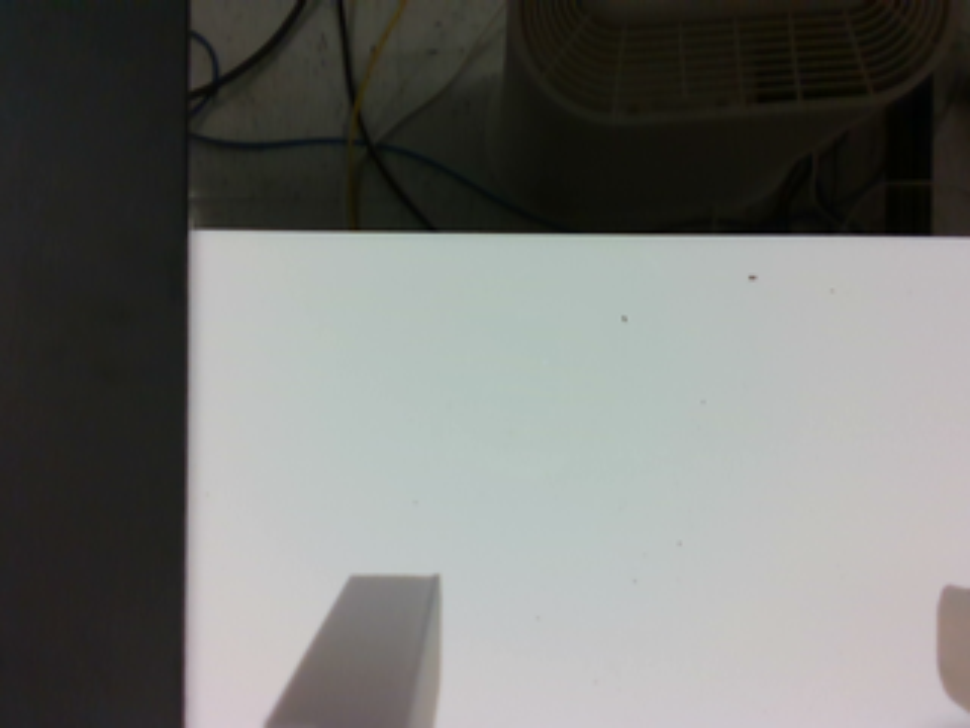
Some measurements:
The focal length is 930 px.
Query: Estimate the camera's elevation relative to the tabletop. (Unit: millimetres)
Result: 330 mm
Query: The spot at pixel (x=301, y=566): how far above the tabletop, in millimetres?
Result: 0 mm
